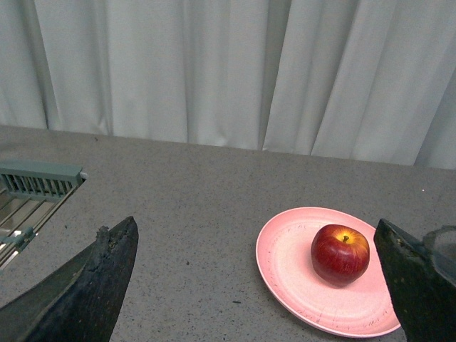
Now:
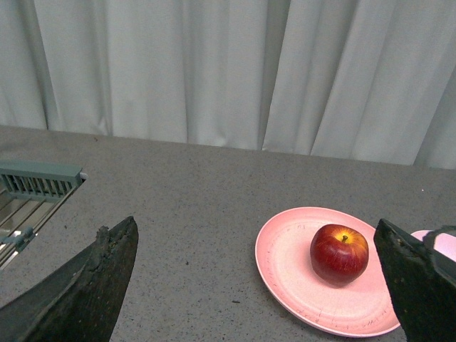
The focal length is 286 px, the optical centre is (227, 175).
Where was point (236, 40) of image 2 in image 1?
[236, 40]
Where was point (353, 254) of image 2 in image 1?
[354, 254]
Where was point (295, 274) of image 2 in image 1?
[296, 274]
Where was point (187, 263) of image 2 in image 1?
[187, 263]
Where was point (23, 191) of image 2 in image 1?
[23, 190]
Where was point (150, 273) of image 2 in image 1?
[151, 273]
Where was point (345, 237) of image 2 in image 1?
[346, 237]
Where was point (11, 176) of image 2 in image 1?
[11, 175]
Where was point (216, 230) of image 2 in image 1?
[216, 230]
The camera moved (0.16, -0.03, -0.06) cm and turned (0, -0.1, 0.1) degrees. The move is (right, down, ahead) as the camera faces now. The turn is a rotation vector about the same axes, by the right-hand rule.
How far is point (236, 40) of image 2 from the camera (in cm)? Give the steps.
Match in image 1: (236, 40)
Lens distortion: small
With the camera's turn undone = (236, 40) rotated by (0, 0.1, -0.1) degrees = (236, 40)
Parallax in x = 236 - 236 = 0 px, too small to triangulate
Estimated depth: about 61.1 cm
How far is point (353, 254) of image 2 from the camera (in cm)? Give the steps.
Match in image 1: (354, 254)
Lens distortion: small
With the camera's turn undone = (354, 254) rotated by (0, 0.1, -0.1) degrees = (355, 254)
Parallax in x = 355 - 353 = 2 px, too small to triangulate
Estimated depth: about 37.1 cm
